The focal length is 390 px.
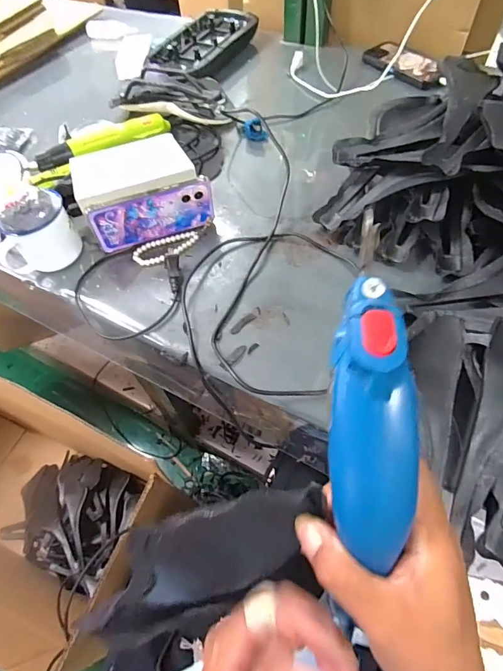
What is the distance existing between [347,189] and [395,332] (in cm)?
43.2

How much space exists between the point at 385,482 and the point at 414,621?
0.204 feet

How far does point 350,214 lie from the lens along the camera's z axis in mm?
537

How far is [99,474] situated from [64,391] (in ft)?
1.470

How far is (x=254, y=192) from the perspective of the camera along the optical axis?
0.609 metres

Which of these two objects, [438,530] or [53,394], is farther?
[53,394]

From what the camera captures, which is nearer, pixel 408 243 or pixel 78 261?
pixel 408 243

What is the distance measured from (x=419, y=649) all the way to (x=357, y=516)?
0.061 meters

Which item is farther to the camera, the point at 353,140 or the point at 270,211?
the point at 270,211

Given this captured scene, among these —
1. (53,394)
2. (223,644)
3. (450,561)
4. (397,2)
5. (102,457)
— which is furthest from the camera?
(53,394)

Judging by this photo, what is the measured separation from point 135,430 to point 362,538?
4.157 ft

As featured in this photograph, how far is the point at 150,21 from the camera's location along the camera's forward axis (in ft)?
3.499

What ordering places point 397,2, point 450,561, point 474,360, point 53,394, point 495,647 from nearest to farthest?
point 450,561 → point 474,360 → point 495,647 → point 397,2 → point 53,394

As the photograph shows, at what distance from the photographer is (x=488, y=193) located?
1.525 ft

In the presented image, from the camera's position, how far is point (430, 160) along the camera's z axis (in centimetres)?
43.2

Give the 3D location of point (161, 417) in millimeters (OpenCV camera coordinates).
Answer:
(-257, 228, 1099)

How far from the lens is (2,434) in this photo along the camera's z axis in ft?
4.067

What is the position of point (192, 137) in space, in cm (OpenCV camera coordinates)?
(-10.7, -35.6, 67.8)

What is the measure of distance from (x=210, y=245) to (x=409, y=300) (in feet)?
0.902

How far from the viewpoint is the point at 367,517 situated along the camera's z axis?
0.645ft

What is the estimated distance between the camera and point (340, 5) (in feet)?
2.603

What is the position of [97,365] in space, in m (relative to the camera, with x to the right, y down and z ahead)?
(-0.507, 0.096, 1.261)

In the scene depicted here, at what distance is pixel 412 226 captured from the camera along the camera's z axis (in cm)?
52.5
